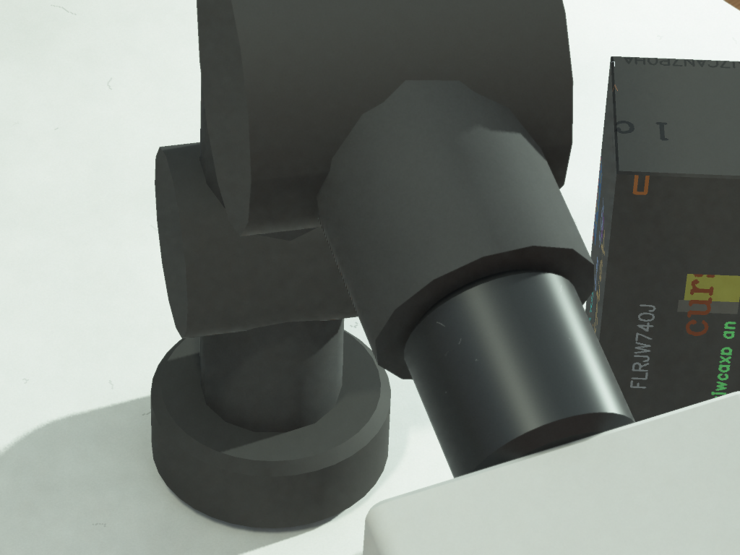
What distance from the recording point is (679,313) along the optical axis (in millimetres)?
1070

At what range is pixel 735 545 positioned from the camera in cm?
66.7

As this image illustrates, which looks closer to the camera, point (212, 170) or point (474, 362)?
point (474, 362)

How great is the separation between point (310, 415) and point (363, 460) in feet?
0.087

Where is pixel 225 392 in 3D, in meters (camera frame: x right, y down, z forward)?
(-0.054, 0.043, 1.170)

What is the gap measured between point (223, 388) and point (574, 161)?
25.3cm

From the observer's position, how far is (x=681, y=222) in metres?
1.043

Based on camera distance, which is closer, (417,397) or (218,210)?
(218,210)

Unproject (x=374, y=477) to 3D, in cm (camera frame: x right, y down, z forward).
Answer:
(0.2, 7.6, 119.8)

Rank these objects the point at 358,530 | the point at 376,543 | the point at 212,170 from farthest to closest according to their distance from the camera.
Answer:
the point at 358,530
the point at 212,170
the point at 376,543

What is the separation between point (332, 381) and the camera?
117.8cm

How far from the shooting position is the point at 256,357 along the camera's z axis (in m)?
1.152

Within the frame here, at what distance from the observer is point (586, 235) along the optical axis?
4.336ft

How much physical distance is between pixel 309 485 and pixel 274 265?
100mm

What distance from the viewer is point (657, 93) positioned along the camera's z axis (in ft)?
3.487

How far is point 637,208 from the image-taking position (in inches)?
40.95

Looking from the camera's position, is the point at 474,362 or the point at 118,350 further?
the point at 118,350

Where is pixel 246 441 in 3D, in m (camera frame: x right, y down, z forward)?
(-0.046, 0.061, 1.172)

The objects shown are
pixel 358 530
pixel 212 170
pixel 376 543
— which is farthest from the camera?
pixel 358 530

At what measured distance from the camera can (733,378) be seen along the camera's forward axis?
3.571 feet

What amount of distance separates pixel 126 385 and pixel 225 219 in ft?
0.512

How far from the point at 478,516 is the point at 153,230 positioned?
0.661m

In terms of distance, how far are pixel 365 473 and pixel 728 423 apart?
0.515m
